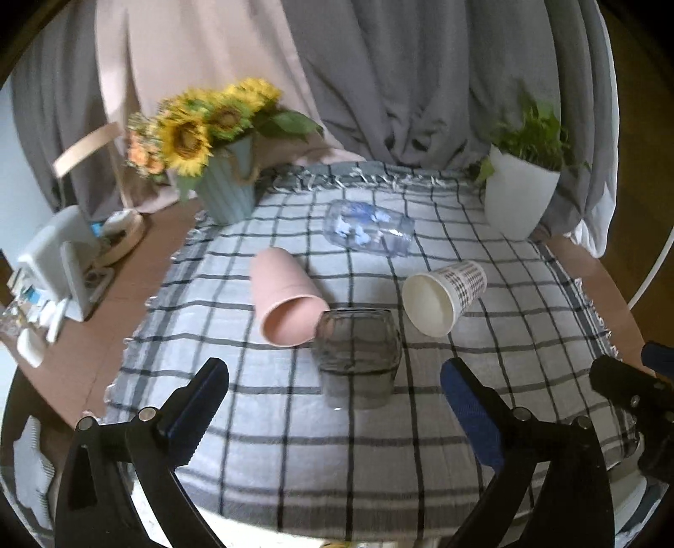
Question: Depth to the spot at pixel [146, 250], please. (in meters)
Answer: Around 0.45 meters.

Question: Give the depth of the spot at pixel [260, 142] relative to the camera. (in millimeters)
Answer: Around 479 millimeters.

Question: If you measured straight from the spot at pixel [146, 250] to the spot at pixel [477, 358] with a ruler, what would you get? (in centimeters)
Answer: Around 62 centimeters.

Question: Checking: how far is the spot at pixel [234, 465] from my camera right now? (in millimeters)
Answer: Around 186 millimeters.

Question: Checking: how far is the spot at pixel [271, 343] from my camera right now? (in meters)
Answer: Around 0.26 meters.

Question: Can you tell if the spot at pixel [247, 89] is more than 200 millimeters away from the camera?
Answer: Yes.

